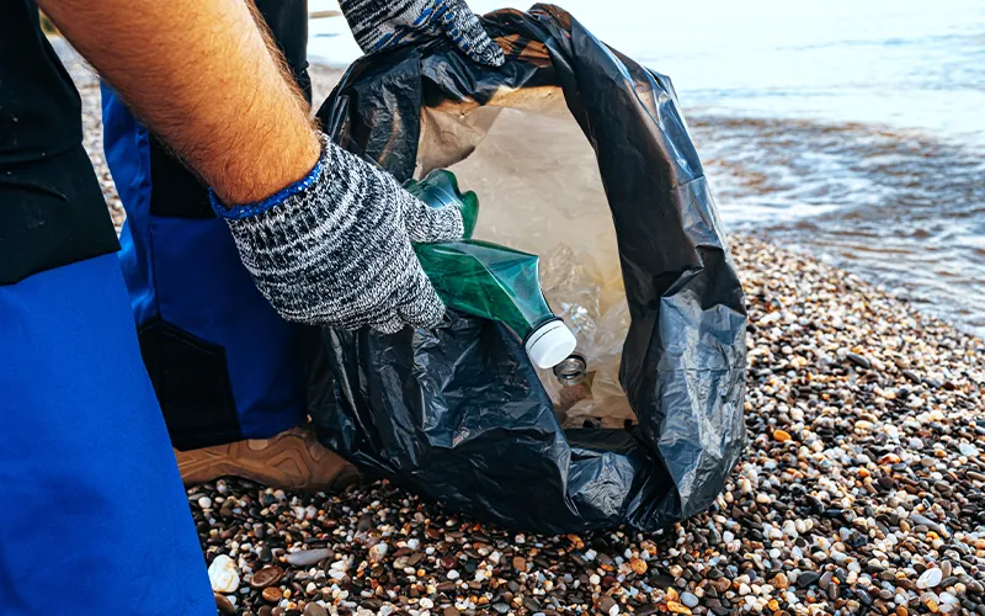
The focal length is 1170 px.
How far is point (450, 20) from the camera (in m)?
1.06
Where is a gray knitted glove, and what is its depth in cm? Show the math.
Location: (342, 247)
Endpoints: (217, 212), (419, 264)
Size in pixels = √((419 − 217)² + (264 − 212)²) = 209 px
Actual size ≈ 15.2 cm
Distance from the camera = focal length × actual size / size in pixels = 1170 × 15.2 / 209 = 85.1 cm
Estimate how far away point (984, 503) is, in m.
1.13
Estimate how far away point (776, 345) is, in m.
1.47
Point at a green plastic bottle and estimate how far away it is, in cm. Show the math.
Location: (490, 276)
Endpoints: (409, 182), (562, 360)
Size in pixels = √((562 − 409)² + (360 − 182)²) = 235 px
Actual size ≈ 20.7 cm
Distance from the camera = focal length × actual size / size in pixels = 1170 × 20.7 / 235 = 103.1 cm
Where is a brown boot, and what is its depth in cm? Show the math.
Location: (271, 462)
Endpoints: (177, 460), (355, 467)
Size in pixels = √((355 − 177)² + (467 − 460)²) = 178 px
Actual size ≈ 17.4 cm
Distance from the camera = focal length × actual size / size in pixels = 1170 × 17.4 / 178 = 114.4 cm
